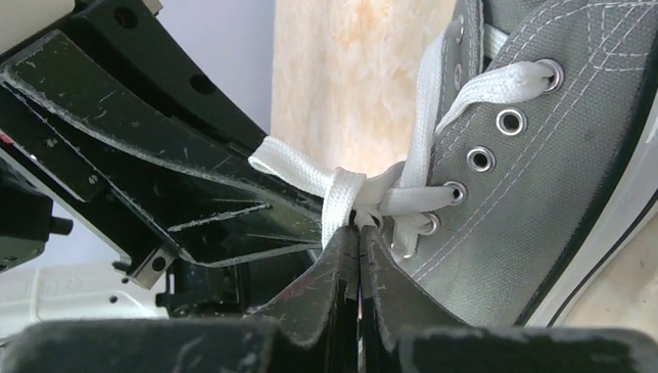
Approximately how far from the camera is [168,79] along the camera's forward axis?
161 millimetres

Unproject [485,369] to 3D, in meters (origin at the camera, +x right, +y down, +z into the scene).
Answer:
(0.011, 0.013, 0.031)

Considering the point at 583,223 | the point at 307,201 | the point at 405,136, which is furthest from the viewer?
the point at 405,136

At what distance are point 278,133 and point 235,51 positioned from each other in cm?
15.5

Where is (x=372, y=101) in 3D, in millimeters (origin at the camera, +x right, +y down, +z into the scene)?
(33, -64, 330)

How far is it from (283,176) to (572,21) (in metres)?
0.097

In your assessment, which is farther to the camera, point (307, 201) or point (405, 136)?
point (405, 136)

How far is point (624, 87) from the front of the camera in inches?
4.04

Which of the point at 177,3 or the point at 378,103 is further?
the point at 177,3

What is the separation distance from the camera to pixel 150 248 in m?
0.193

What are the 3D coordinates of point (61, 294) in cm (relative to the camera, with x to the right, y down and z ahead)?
(-24.8, 10.1, 43.6)

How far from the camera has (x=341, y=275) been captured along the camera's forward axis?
0.099 m

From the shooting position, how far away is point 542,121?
0.388 ft

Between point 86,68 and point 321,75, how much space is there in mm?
320

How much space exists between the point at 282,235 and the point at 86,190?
0.233ft

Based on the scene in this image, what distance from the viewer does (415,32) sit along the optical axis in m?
0.263

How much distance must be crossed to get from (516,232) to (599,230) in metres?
0.024

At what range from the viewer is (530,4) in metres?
0.116

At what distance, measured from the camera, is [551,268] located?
134mm

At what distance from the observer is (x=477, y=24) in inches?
5.19

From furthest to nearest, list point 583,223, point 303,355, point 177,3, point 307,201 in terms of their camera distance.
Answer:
1. point 177,3
2. point 307,201
3. point 583,223
4. point 303,355

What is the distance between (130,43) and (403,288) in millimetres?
129

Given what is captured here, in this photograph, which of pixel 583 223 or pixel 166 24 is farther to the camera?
pixel 166 24
